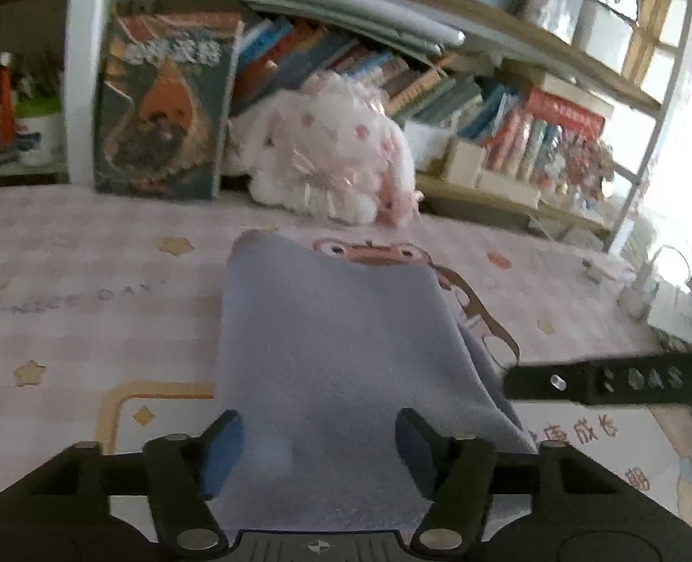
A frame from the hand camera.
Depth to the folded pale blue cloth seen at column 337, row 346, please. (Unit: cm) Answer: Approximately 24.3cm.
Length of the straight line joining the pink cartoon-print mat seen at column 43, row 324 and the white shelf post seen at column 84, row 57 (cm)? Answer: Close to 34.1cm.
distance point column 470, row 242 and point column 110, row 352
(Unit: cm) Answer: Around 46.2cm, point to point.
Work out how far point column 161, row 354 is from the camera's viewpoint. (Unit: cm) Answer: The camera is 27.1cm from point column 161, row 354.
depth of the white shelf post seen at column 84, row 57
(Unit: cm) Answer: Estimated at 37.8cm.
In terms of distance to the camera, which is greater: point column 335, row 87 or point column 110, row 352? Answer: It's point column 335, row 87.
